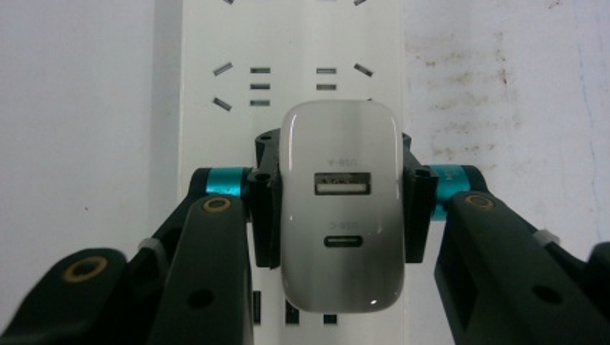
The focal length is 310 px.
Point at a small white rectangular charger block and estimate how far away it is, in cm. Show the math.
Position in the image: (340, 206)
Edge pixels: (341, 101), (343, 312)
Size in pixels = √((343 - 341)² + (312 - 101)²) = 211 px
True size ≈ 6.0 cm
Distance from the camera = focal length · true size / size in pixels = 310 · 6.0 / 211 = 8.8 cm
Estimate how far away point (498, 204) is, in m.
0.075
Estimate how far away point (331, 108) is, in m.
0.092
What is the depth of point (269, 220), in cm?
8.7
